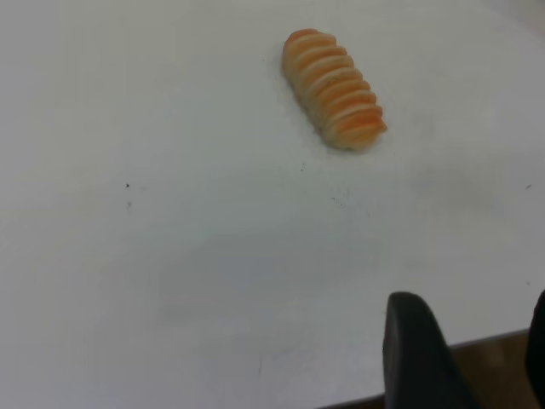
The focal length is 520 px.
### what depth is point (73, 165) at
around 0.484 m

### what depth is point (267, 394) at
around 0.396 m

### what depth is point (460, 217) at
around 0.464 m

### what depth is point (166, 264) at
around 0.440 m

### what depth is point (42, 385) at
around 0.395 m

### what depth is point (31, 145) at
around 0.494 m

